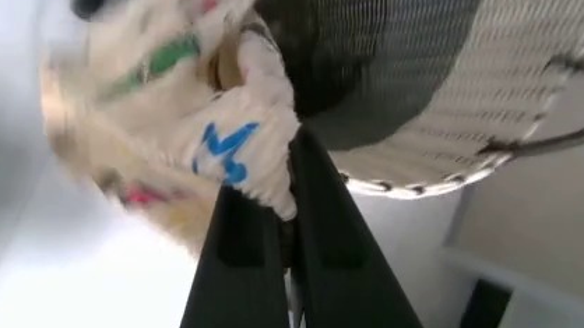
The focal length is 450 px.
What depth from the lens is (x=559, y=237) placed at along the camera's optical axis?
107.7cm

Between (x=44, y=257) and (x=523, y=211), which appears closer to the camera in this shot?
(x=44, y=257)

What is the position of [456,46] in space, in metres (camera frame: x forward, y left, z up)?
(0.604, -0.210, 0.153)

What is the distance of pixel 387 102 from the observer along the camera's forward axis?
614mm

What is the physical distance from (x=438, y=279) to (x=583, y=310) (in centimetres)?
32.5

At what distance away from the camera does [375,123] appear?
0.581m

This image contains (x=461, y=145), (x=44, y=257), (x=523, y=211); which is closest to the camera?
(x=461, y=145)

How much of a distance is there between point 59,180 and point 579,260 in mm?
1050

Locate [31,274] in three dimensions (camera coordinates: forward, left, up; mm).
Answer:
(648, 396, -170)

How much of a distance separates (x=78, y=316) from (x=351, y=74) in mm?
588

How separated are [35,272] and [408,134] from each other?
1.878 feet

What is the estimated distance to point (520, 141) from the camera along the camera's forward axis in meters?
0.432

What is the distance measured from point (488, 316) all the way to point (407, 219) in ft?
1.375

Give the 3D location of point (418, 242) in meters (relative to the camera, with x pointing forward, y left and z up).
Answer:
(1.170, -0.307, -0.191)

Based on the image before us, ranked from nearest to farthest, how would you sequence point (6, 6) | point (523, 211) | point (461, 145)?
point (461, 145) → point (6, 6) → point (523, 211)

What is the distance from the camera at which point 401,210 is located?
109.5cm

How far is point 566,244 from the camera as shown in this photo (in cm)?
106.4

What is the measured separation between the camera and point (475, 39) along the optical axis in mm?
589

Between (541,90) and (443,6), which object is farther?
(443,6)

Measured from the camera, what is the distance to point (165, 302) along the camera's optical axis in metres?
0.791

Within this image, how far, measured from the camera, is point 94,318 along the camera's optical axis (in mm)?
723

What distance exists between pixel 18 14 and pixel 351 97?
48.4 cm

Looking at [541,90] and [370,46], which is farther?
[370,46]
